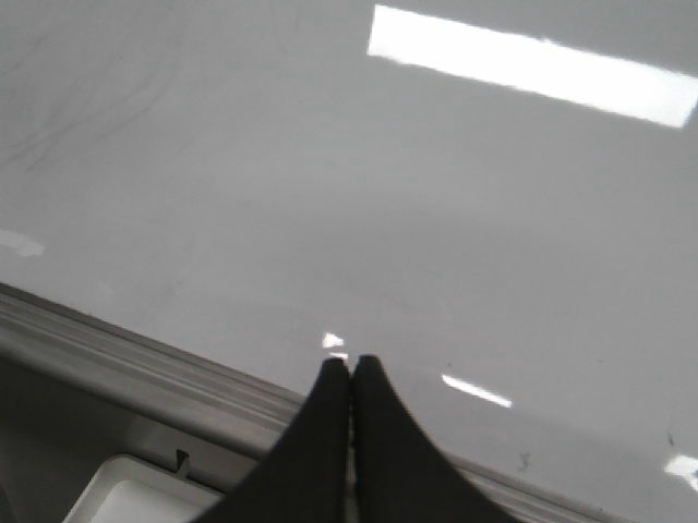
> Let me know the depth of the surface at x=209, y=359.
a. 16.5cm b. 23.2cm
a
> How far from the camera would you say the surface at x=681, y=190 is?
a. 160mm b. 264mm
a
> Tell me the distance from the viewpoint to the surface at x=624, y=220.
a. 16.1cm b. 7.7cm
a
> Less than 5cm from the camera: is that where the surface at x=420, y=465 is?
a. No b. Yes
a
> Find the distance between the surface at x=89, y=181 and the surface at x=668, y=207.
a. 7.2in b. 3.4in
a
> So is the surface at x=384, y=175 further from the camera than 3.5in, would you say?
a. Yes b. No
a
